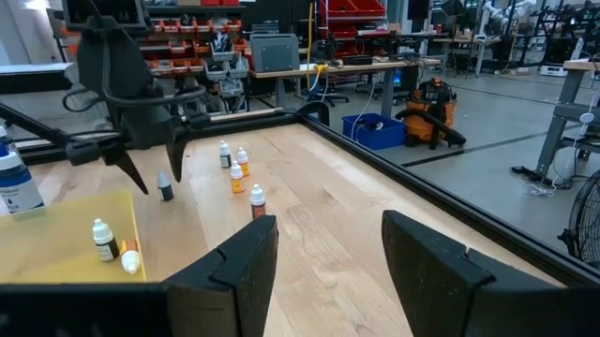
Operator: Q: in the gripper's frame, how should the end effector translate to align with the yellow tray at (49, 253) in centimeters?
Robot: 28.7 cm to the left and 14.5 cm down
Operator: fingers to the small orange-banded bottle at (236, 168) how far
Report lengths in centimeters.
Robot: Around 37.0 cm
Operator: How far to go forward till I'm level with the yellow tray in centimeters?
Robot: Around 18.0 cm
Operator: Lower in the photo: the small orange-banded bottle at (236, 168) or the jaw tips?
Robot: The jaw tips
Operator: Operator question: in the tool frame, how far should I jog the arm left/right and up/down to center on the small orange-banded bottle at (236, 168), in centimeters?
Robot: 10.9 cm to the left and 10.6 cm down
